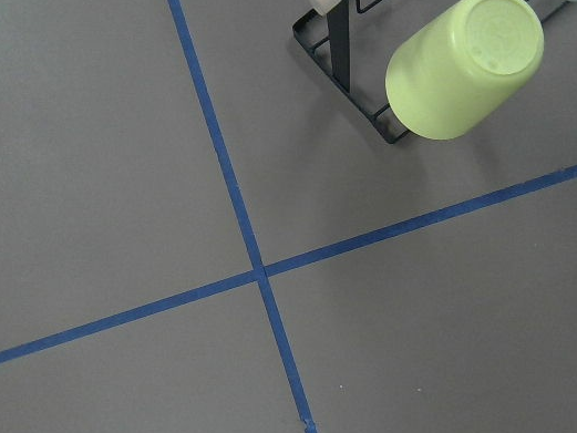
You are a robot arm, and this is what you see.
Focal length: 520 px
distance camera the spot at x=552, y=174
I need it in m. Approximately 0.424 meters.
What's the distance from my viewpoint to the spot at x=339, y=30 in m? Approximately 0.340 meters.
What's the 3D distance the spot at x=382, y=23 to the spot at x=174, y=333 in m? Approximately 0.320 meters.
